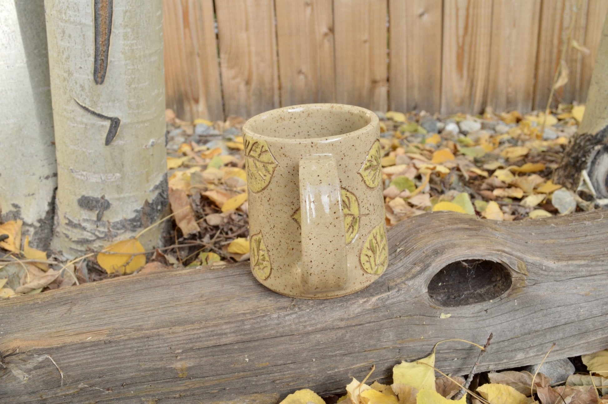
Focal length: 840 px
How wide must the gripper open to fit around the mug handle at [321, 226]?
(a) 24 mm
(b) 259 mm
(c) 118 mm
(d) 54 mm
(a) 24 mm
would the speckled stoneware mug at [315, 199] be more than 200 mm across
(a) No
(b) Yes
(a) No
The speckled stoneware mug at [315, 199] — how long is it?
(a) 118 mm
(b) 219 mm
(a) 118 mm
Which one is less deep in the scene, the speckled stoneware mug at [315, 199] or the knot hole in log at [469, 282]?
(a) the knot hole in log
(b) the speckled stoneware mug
(b) the speckled stoneware mug
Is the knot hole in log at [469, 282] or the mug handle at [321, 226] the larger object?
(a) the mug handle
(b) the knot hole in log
(a) the mug handle
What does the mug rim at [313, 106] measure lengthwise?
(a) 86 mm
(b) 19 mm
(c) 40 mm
(a) 86 mm
